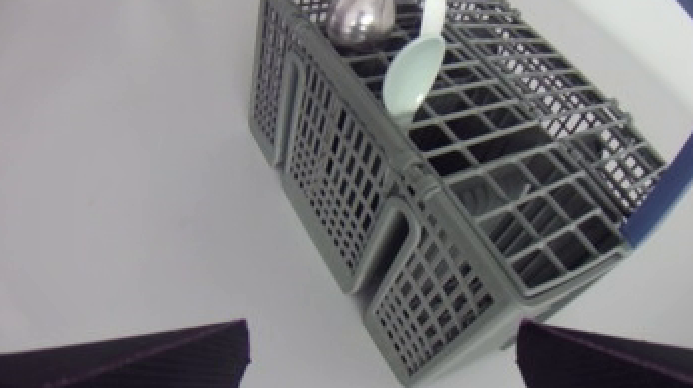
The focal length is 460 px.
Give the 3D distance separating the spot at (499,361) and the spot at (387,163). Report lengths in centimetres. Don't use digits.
Fifteen centimetres

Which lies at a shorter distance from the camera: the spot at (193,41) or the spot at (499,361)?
The spot at (499,361)

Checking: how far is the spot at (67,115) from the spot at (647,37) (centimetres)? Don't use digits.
Seventy-six centimetres

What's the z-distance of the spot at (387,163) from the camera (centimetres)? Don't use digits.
Seventeen centimetres

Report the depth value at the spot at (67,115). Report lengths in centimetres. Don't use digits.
Twenty-nine centimetres

